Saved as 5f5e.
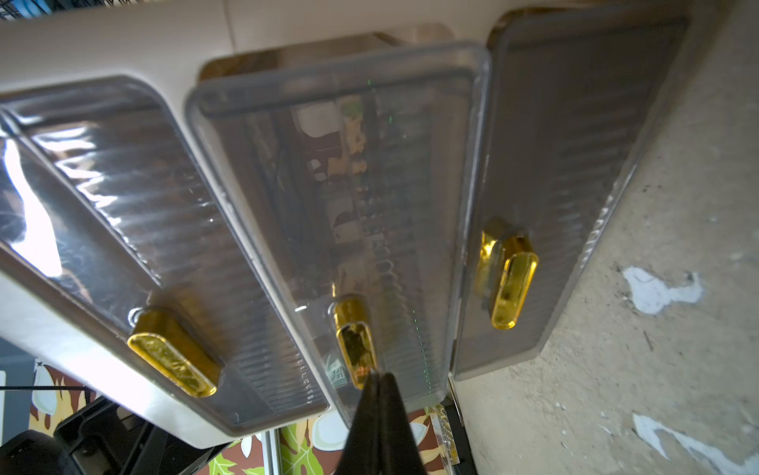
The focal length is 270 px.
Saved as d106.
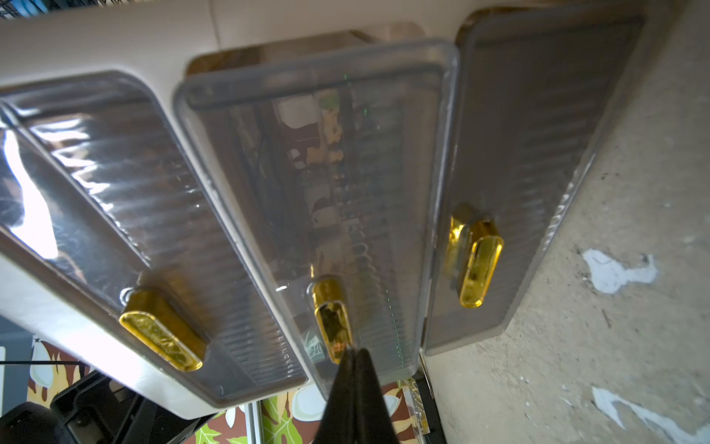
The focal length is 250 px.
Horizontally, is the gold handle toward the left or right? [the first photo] left
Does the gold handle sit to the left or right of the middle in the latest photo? left
